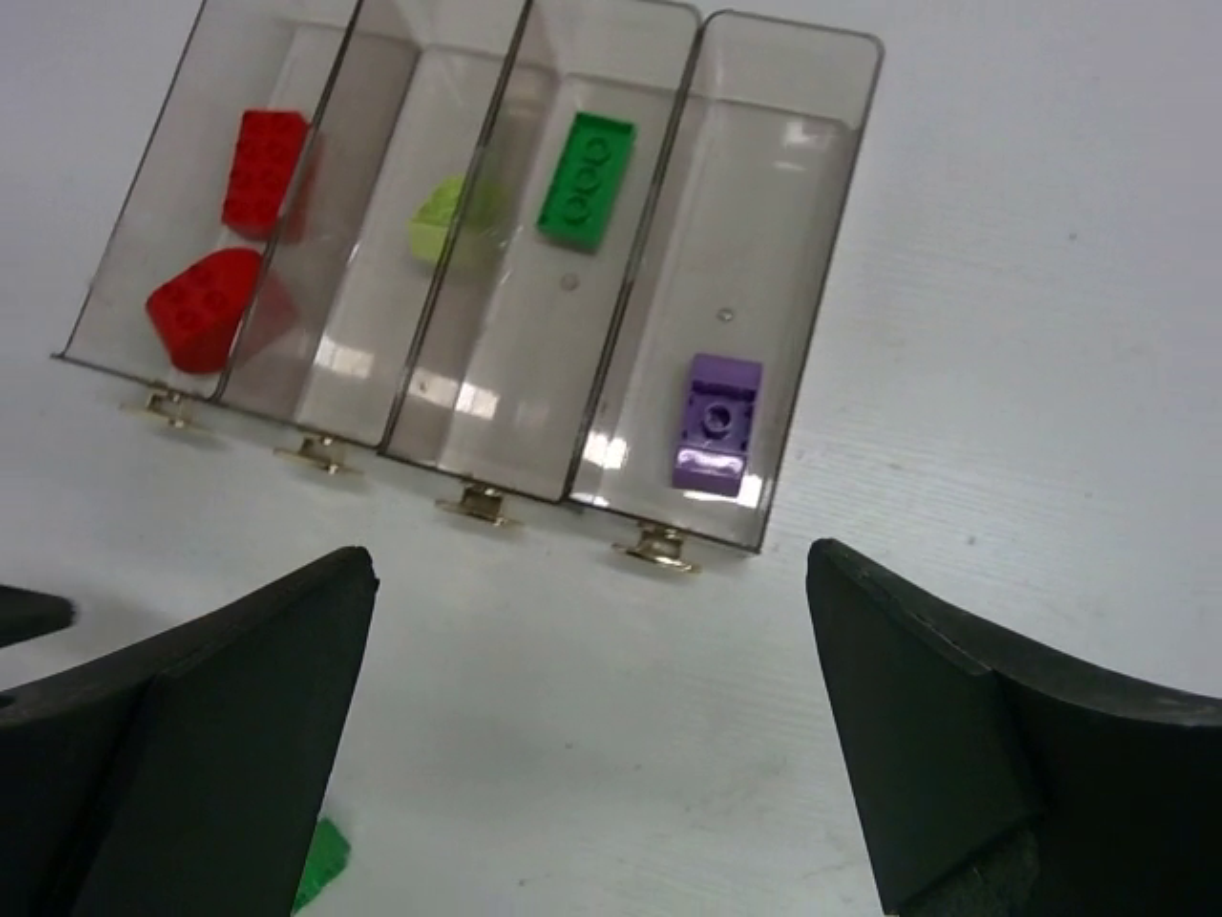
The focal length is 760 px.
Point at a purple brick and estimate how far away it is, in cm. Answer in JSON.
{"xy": [722, 383], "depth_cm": 33.6}
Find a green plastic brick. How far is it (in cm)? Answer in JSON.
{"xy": [592, 167], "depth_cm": 36.8}
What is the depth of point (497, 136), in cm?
33.4
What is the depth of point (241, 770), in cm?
9.9
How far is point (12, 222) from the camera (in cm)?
41.5
